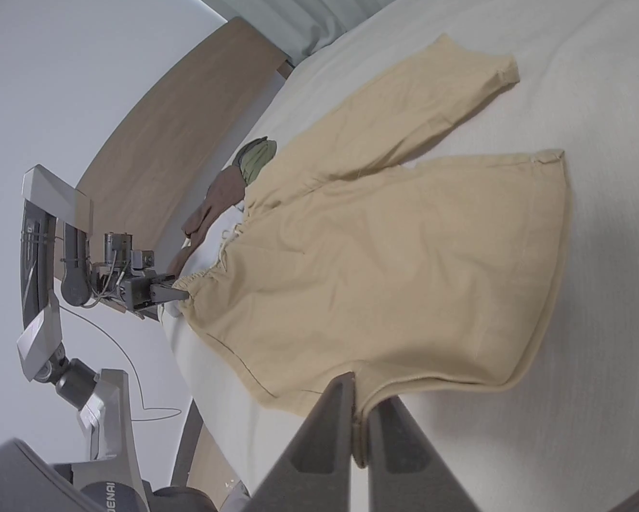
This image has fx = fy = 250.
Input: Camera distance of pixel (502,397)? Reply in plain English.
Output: Measured from the camera, pixel (502,397) is 3.8 inches away.
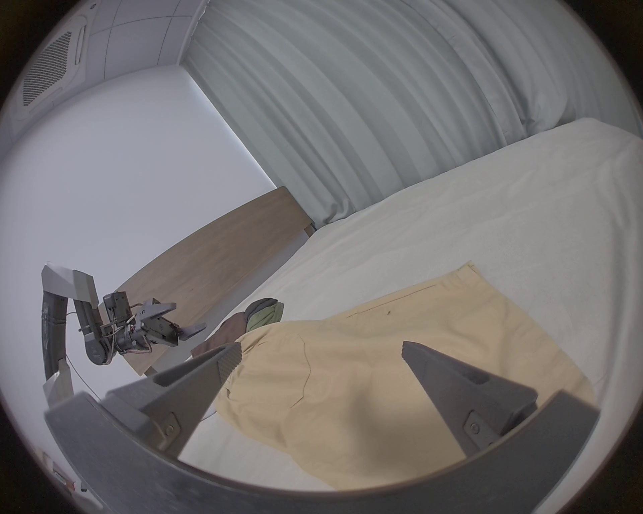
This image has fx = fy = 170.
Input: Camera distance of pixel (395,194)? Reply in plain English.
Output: Measured from the camera, pixel (395,194) is 36.1 inches away.
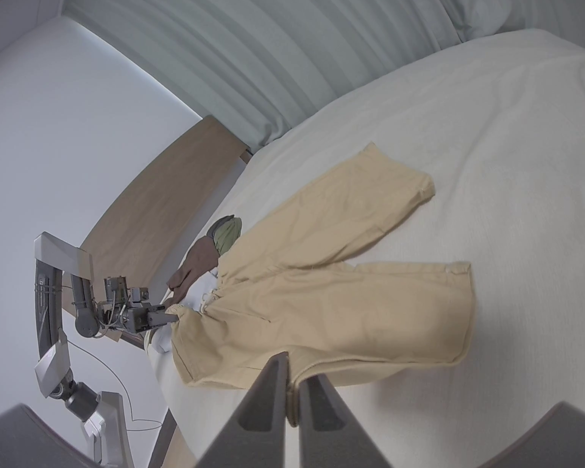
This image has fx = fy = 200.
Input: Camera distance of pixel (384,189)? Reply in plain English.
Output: Measured from the camera, pixel (384,189) is 10.0 inches away.
